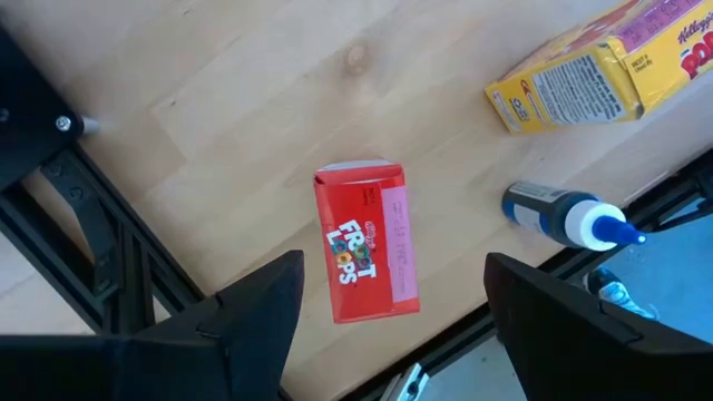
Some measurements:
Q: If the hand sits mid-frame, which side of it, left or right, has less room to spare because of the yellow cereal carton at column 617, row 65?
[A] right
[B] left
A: [A] right
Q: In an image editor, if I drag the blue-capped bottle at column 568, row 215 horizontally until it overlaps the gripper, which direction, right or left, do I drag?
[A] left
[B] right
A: [A] left
